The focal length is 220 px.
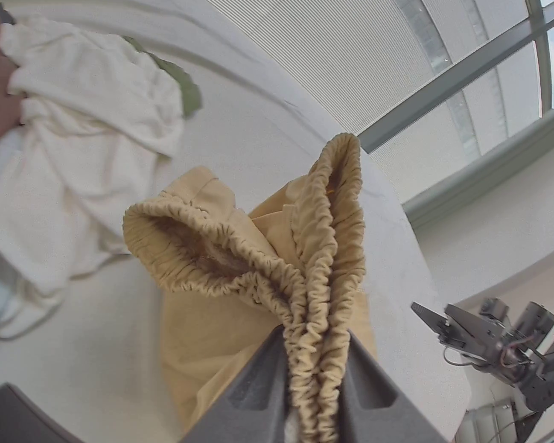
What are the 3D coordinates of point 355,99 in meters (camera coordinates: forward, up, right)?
(1.140, 0.725, 0.450)

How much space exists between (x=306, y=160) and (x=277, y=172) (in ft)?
0.464

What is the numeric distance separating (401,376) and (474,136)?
169.2cm

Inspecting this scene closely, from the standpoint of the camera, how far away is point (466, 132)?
1.120 metres

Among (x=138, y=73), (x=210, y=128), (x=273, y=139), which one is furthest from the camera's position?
(x=273, y=139)

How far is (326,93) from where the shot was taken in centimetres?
111.1

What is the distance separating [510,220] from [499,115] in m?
0.850

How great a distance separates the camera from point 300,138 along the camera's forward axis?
0.534 m

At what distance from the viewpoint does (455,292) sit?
4.611 feet

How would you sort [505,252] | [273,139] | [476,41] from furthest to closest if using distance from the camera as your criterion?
1. [505,252]
2. [476,41]
3. [273,139]

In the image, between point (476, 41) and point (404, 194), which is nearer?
point (476, 41)

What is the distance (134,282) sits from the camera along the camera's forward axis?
0.525ft

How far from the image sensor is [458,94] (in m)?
0.940

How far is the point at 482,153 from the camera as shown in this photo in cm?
122.1

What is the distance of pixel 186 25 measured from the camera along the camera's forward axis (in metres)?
0.408

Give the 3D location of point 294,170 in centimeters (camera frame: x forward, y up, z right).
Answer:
(42.9, 10.1, 3.4)

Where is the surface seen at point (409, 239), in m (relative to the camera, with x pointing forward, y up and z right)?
(0.920, -0.091, 0.615)

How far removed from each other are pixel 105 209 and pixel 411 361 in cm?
57.1

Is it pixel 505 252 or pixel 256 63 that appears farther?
pixel 505 252

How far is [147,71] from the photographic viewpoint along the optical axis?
211 mm

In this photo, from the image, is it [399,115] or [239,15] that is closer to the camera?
[239,15]

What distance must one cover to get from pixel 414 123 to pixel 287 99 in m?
0.998

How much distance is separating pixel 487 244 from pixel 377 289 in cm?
170.5
